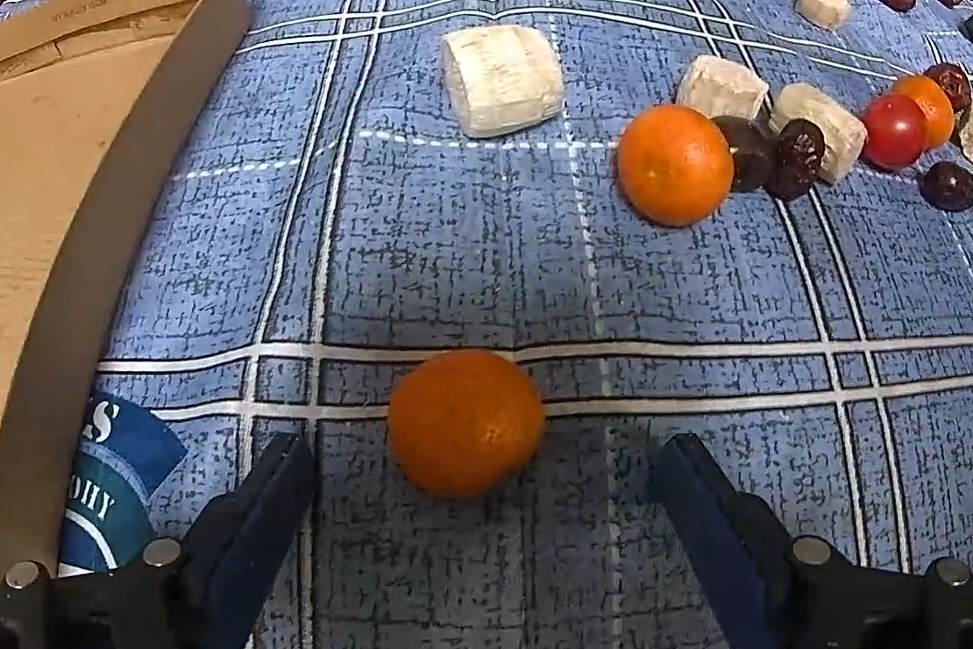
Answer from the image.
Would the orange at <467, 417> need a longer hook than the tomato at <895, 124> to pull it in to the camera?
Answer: no
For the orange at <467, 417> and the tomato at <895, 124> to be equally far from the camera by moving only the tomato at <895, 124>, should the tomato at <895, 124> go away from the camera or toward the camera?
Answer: toward the camera
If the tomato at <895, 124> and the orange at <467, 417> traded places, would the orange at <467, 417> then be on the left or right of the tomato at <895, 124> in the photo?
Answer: right
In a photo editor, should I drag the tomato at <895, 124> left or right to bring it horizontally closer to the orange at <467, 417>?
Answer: left
